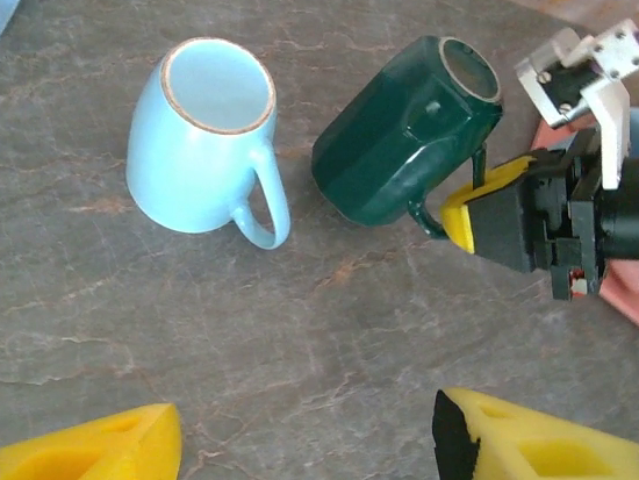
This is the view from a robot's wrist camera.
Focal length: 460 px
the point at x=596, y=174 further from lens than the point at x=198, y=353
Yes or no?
no
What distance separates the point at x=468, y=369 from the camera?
About 13.9 inches.
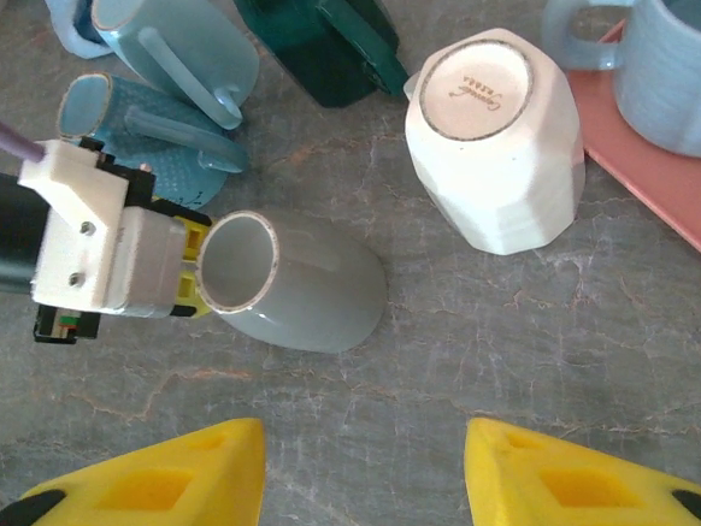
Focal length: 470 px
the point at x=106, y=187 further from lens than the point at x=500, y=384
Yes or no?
no
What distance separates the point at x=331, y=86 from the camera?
About 13.0 inches.
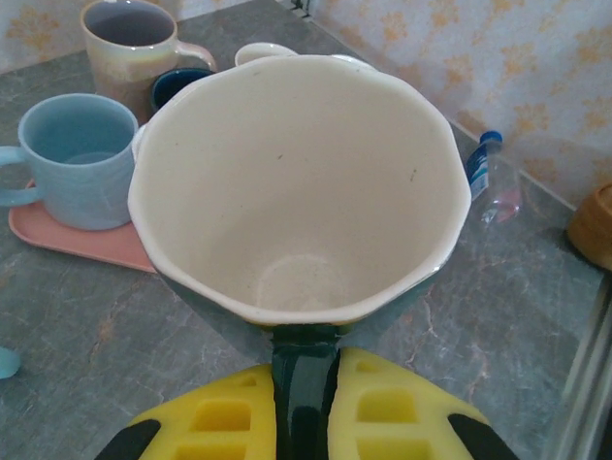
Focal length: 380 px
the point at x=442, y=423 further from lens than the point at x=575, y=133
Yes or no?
no
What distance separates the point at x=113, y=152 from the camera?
About 15.0 inches.
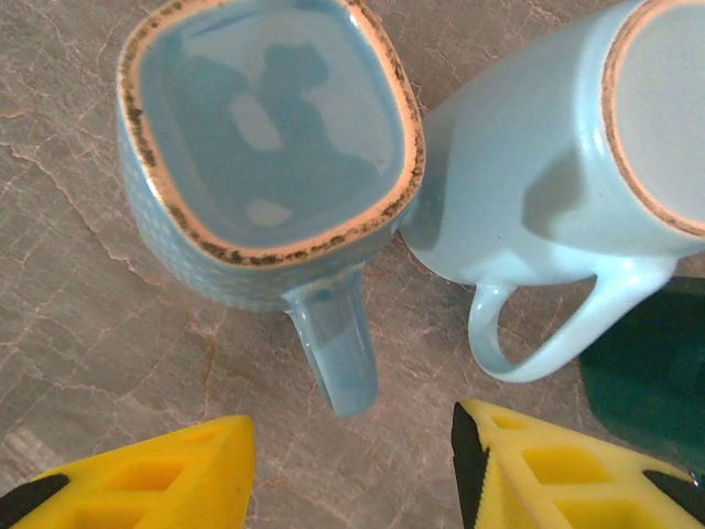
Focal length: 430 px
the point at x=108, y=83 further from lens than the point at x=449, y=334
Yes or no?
no
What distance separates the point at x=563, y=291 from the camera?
About 8.1 inches.
